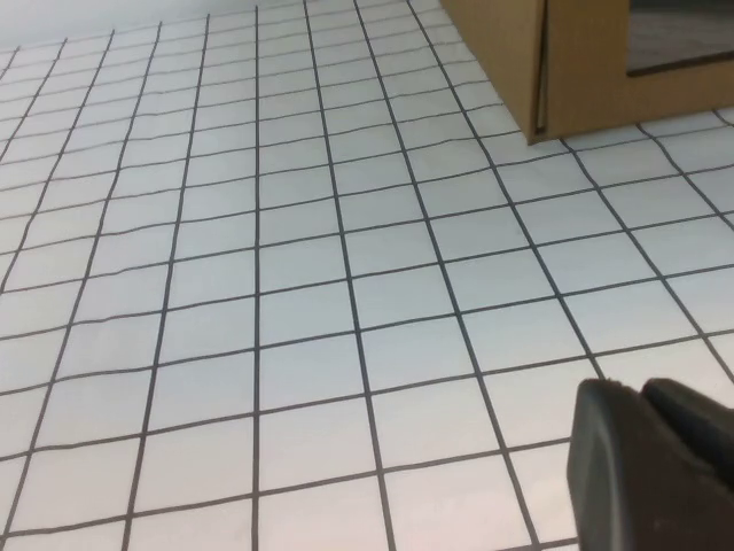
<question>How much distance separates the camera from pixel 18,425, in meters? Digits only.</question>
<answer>0.276</answer>
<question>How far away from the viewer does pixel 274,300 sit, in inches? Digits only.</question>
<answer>12.3</answer>
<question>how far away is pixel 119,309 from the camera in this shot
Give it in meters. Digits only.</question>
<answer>0.324</answer>
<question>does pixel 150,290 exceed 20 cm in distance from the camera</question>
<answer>yes</answer>
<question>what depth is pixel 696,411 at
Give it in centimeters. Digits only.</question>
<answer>10.4</answer>
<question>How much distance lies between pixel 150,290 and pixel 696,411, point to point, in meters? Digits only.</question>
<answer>0.274</answer>
